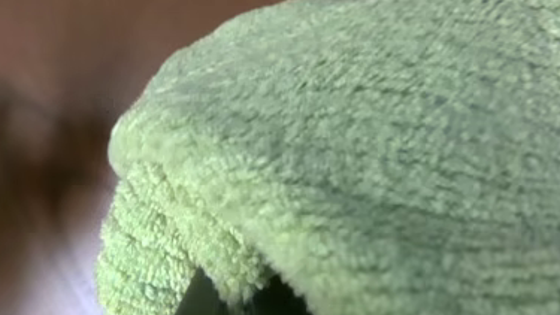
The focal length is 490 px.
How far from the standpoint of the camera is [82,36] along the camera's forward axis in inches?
14.74

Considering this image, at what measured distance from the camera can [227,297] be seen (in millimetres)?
79

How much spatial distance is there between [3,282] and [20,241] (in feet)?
0.114

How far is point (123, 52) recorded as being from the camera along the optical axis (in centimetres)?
36.8

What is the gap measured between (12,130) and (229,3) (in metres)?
0.206

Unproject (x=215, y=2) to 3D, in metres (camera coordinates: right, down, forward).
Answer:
(-0.049, -0.119, 0.360)

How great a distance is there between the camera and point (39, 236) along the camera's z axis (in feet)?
1.201

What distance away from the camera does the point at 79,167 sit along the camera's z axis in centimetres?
36.5

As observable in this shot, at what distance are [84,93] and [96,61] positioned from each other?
27 mm

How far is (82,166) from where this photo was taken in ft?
1.198

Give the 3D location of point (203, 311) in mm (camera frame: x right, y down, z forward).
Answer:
(-12, 23, 75)

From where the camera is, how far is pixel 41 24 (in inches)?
15.03

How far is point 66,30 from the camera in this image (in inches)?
14.86

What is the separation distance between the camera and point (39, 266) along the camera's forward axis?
1.195 ft

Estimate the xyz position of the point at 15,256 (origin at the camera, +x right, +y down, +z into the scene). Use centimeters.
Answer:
(-20.8, 7.8, 36.8)
